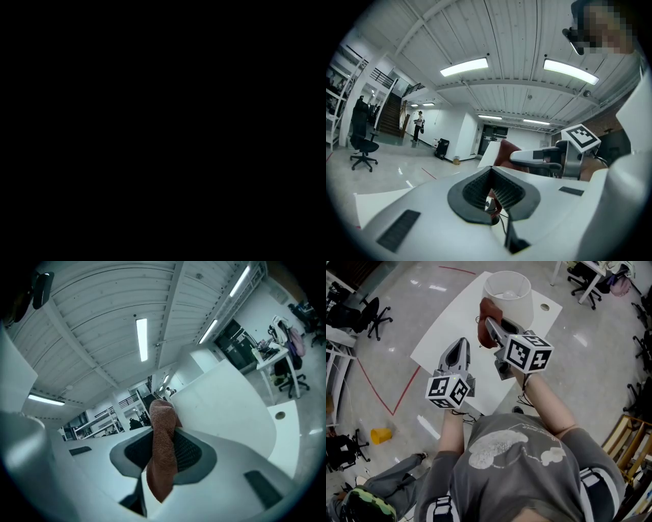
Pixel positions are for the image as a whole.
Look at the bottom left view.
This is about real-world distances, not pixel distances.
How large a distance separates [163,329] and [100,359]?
190.2cm

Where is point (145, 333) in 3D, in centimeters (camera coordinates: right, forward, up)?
(-37.2, 134.9, 111.6)

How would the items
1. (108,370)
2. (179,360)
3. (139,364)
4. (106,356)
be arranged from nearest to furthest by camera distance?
1. (106,356)
2. (108,370)
3. (139,364)
4. (179,360)

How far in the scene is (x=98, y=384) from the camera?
2.355 metres

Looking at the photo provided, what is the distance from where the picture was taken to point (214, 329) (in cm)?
269.0

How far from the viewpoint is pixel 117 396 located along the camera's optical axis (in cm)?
589.7

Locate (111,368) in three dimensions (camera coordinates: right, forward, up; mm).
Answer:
(-1679, 2171, 671)

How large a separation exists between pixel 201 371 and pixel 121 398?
6106mm

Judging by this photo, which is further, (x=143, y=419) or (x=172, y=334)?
(x=143, y=419)

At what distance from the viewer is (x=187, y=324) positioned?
2.091 metres

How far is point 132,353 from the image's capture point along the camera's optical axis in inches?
85.38

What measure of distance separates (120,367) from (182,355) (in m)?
2.753

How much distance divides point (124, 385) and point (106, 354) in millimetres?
1725

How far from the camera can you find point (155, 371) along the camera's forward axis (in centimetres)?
359.1

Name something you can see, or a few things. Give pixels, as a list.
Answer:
- cloth (163, 450)
- pale wall (229, 399)

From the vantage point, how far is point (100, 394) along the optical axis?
2.823 metres

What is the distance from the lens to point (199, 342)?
2766mm

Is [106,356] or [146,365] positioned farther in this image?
[146,365]
